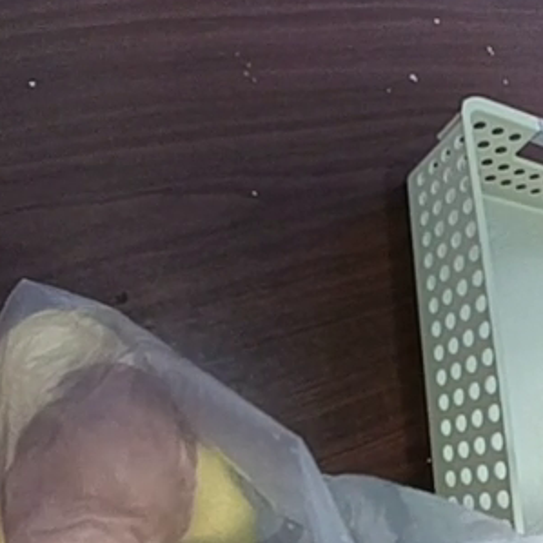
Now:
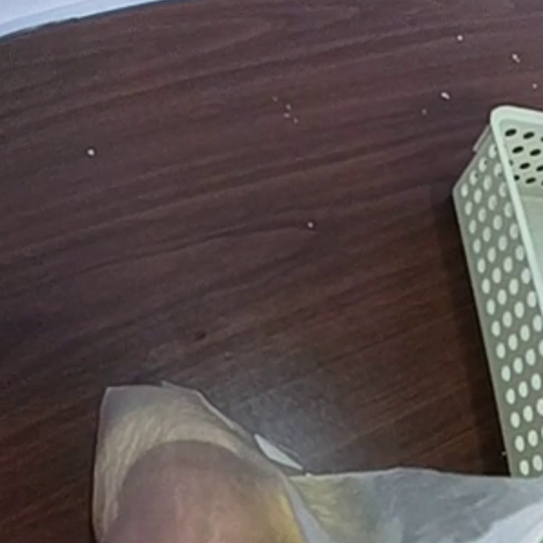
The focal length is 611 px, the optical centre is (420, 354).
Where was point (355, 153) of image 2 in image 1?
[311, 123]
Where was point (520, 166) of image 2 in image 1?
[482, 161]
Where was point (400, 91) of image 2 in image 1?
[367, 66]
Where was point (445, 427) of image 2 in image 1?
[372, 427]
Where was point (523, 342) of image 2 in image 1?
[465, 347]
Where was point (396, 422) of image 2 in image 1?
[321, 416]
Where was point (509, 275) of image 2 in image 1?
[459, 274]
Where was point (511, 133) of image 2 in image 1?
[480, 126]
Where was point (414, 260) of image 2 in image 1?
[359, 245]
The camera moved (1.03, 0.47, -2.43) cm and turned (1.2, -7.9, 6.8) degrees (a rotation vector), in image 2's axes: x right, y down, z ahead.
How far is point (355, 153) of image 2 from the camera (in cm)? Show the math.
In image 1: (311, 123)
Lens distortion: too large to triangulate
Depth by eye ≈ 41.5 cm
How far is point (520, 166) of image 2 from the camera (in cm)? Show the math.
In image 1: (482, 161)
Lens distortion: too large to triangulate
Depth by eye ≈ 42.4 cm
